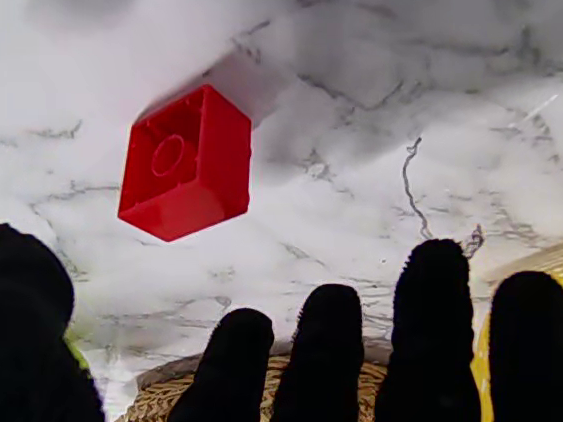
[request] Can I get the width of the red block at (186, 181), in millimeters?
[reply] 36 mm
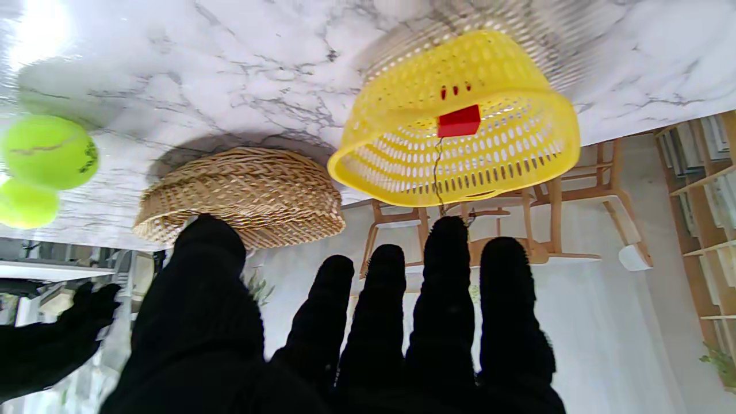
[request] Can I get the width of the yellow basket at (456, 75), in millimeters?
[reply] 129 mm
